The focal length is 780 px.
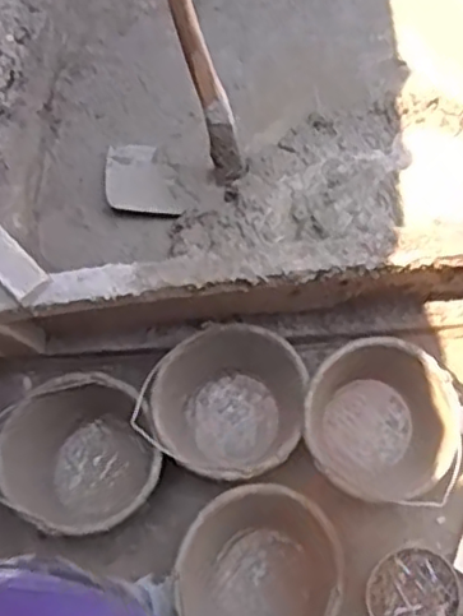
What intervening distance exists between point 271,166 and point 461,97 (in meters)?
0.403

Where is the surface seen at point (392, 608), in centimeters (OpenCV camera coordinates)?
(24.0, 44.1, 119.2)

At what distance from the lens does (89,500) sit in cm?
136.1

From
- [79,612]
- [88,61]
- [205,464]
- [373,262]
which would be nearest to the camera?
[79,612]

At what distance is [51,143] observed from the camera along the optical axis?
143.8 cm

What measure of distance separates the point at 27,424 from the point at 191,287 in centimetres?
45.0

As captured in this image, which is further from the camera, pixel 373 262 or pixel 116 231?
pixel 116 231

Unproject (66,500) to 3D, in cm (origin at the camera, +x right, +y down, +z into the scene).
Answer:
(-26.8, 31.3, 136.7)

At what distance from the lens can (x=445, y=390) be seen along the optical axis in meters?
1.172

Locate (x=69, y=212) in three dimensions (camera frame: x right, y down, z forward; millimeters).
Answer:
(-295, -177, 1445)

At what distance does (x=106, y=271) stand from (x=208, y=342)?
230 millimetres

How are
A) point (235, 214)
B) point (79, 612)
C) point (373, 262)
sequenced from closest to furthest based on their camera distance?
point (79, 612) → point (373, 262) → point (235, 214)

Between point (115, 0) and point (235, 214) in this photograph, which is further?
point (115, 0)

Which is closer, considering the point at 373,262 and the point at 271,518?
the point at 373,262

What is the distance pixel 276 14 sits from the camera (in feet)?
5.152

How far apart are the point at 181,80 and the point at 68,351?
56.5 cm

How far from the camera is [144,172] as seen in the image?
145.4 cm

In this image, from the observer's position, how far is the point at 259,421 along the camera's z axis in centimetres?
136.3

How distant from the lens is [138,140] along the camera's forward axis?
4.856ft

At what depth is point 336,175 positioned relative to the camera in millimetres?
1340

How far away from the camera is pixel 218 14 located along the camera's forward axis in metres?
1.580

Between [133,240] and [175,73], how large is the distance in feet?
1.195

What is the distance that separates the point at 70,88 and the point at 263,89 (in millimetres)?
374
